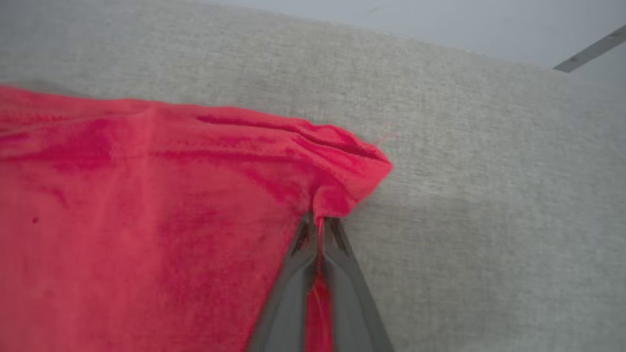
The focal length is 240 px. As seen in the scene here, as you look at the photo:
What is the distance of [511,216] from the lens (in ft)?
0.458

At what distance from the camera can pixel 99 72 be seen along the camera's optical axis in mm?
141

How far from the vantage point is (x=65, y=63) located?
13.9 cm

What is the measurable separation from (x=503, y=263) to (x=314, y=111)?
137mm

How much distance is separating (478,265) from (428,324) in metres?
0.042

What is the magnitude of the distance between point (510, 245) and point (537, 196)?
3.9cm

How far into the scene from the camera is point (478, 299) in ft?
0.414

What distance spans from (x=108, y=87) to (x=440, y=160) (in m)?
0.200

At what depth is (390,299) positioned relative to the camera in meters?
0.122

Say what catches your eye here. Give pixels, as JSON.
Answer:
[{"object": "garment", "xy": [146, 195]}]

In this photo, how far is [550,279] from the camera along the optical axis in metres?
0.134

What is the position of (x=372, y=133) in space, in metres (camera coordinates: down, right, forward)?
(-0.025, 0.037, 0.145)

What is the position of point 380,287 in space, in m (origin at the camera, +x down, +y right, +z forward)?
(0.058, 0.036, 0.124)

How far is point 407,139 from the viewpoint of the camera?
145 mm

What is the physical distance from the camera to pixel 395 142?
145 mm
